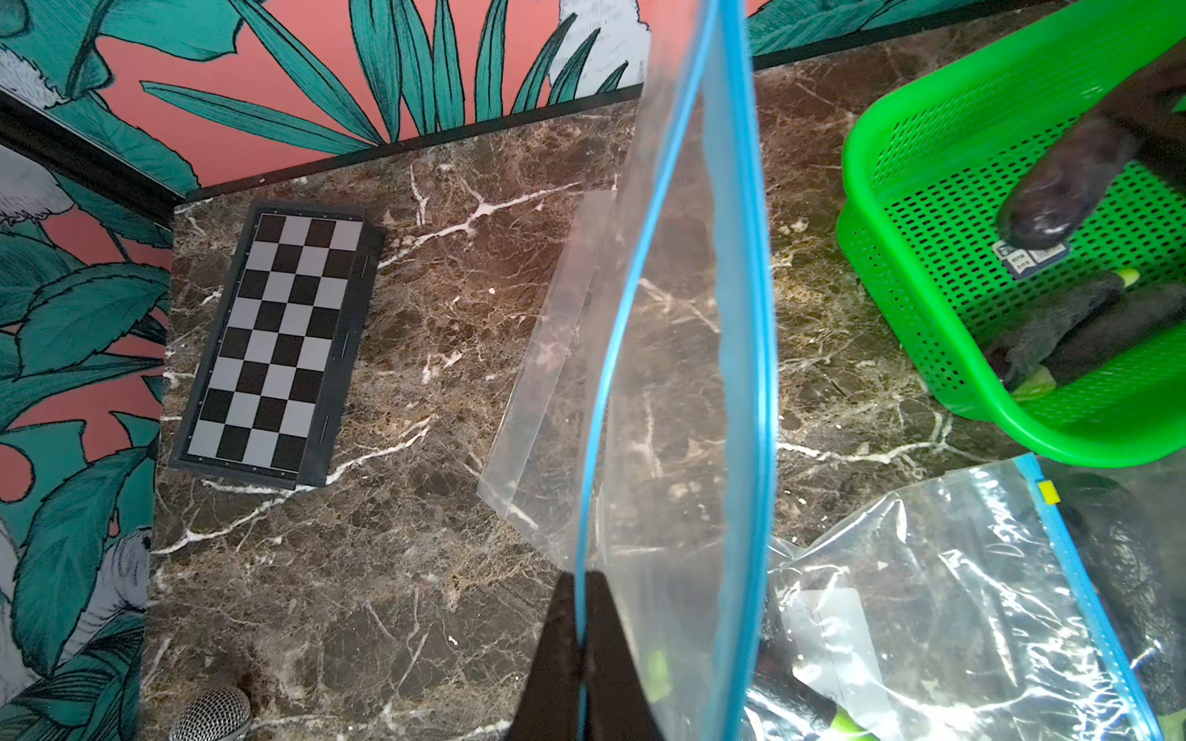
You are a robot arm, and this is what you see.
Should the operator aim the camera further right or left to frame the chessboard at (261, 420) in the middle?
Answer:
Left
If a marble started at the eggplant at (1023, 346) and rolled straight toward the right edge of the photo, would it cross the photo's centre line?
Answer:
No
